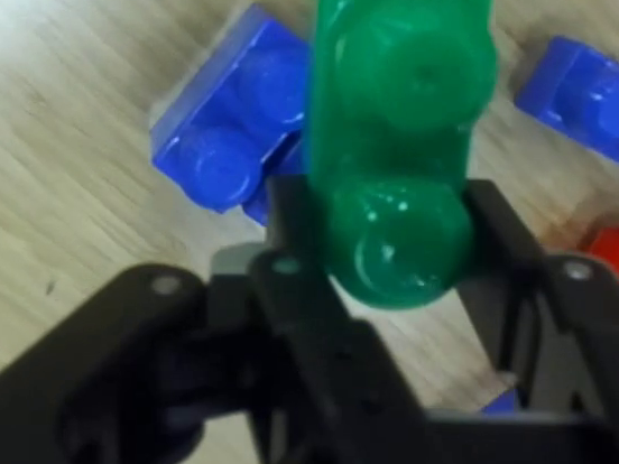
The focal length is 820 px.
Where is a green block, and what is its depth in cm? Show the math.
Pixel: (407, 61)
Opposite edges: (305, 128), (471, 137)
Size in pixels = √((471 - 305)² + (137 - 128)²) = 166 px
Real size ≈ 3.1 cm
Depth = focal length · real size / size in pixels = 820 · 3.1 / 166 = 15.3 cm
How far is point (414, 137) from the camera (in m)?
0.151
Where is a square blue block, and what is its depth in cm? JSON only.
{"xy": [223, 118], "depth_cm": 26.9}
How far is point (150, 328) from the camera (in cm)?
10.8
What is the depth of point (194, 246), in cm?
32.3
